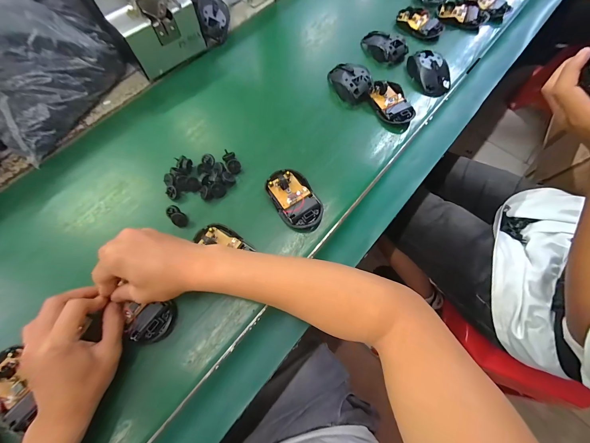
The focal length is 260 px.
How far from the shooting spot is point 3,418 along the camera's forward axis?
0.27 metres

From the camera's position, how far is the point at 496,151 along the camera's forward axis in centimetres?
129.4

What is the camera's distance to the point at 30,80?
15.30 inches

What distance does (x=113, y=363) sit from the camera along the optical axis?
0.28m

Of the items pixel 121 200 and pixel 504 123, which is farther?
pixel 504 123

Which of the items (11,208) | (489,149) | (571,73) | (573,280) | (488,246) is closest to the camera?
(571,73)

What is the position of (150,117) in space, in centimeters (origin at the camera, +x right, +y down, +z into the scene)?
(-23.6, -17.0, 42.6)

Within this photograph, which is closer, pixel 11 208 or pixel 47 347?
pixel 47 347

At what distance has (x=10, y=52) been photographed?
34.8 cm

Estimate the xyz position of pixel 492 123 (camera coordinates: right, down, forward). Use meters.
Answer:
(1.047, -0.521, 1.381)

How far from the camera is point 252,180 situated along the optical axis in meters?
0.39

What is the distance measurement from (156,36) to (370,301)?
0.50 metres

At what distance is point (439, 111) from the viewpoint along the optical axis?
0.44 metres

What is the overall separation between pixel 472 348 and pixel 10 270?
2.800 ft

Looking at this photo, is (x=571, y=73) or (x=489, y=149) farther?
(x=489, y=149)

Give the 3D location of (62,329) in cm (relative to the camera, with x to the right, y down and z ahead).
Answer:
(-22.6, 10.5, 25.3)

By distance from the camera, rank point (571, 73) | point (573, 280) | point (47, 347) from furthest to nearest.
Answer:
point (573, 280) > point (571, 73) > point (47, 347)

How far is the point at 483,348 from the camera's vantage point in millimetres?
569

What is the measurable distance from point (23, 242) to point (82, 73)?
269 mm

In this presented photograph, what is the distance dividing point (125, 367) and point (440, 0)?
0.82 metres

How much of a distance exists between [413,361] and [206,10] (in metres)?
0.62

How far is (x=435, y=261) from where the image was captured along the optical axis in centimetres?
53.9

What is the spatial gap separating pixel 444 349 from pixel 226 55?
1.872ft
